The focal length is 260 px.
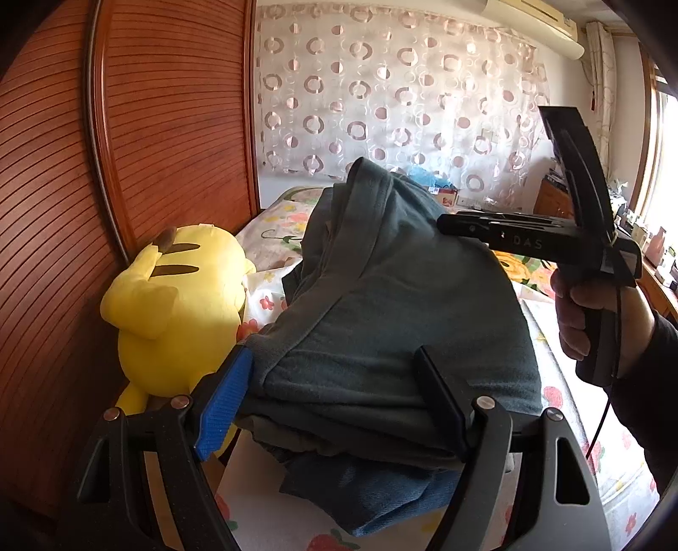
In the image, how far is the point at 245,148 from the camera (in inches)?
35.57

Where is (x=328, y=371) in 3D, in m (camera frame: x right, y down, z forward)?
(-0.002, 0.033, 0.098)

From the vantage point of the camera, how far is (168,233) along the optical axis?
456 millimetres

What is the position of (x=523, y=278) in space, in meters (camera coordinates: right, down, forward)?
(0.757, -0.031, 0.841)

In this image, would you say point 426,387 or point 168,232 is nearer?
point 426,387

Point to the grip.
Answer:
(593, 313)

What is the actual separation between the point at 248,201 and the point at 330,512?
1.13 metres

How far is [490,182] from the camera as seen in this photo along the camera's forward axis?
5.520 feet

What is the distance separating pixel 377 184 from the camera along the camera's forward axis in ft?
0.61

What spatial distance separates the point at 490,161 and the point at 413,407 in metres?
2.17

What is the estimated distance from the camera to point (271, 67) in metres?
1.38

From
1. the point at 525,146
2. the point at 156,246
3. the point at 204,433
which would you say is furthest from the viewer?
the point at 525,146

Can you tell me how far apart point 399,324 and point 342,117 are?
193.2cm

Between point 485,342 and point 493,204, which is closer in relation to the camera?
point 485,342

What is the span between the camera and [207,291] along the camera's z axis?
41.8cm

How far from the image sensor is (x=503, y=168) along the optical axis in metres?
1.59

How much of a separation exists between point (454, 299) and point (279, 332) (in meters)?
0.09

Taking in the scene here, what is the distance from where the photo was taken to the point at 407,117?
154.6cm
